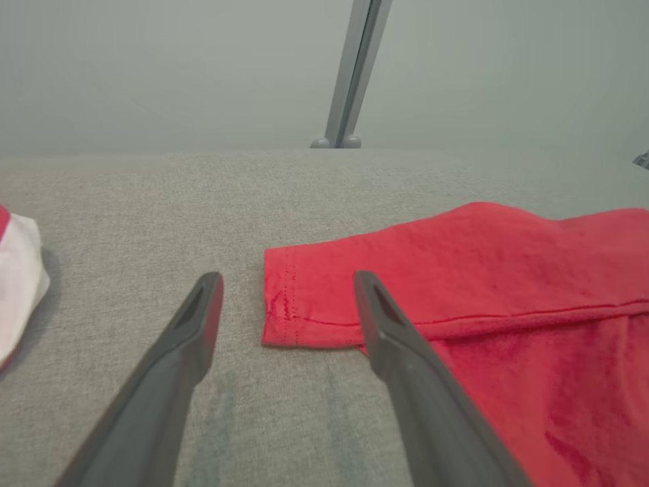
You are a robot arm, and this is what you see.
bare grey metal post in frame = YES.
